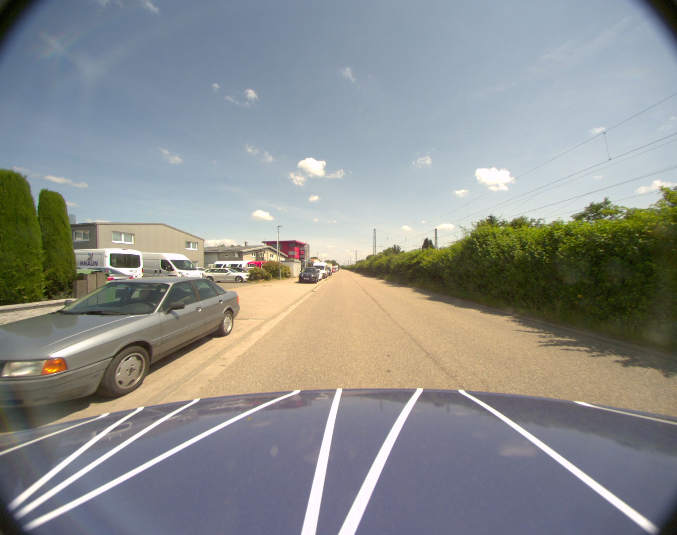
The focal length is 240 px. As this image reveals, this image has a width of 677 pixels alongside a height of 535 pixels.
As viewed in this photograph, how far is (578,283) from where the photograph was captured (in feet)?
18.2

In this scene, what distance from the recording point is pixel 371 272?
43.2 m

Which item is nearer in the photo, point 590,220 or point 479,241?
point 479,241

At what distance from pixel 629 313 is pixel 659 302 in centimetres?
60

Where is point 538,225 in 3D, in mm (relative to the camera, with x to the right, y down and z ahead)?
(28903, -6553, 34626)

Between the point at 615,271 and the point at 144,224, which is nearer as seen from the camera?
the point at 615,271

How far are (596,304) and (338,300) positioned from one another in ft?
29.7

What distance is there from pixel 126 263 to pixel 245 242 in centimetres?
4414

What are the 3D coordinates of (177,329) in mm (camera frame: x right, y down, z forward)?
(-2607, 955, 3824)

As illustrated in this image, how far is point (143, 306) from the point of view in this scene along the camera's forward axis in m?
4.50

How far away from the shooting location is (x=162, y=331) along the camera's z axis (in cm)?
354

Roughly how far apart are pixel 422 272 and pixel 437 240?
47.2 meters

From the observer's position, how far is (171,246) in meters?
33.7

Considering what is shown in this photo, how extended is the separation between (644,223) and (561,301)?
2540mm

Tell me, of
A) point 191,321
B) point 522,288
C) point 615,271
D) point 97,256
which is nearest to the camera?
point 191,321

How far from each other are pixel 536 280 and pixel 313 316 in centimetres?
694

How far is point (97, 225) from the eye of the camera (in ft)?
82.7

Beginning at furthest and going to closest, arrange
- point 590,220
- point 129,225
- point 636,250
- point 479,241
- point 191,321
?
1. point 590,220
2. point 129,225
3. point 479,241
4. point 636,250
5. point 191,321

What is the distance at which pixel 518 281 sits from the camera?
7.38m

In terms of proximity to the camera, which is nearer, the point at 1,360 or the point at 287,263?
the point at 1,360

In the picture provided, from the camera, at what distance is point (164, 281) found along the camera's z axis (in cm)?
1599

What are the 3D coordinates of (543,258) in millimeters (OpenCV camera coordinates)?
(5717, -316, 6668)

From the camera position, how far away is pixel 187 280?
16.0 metres
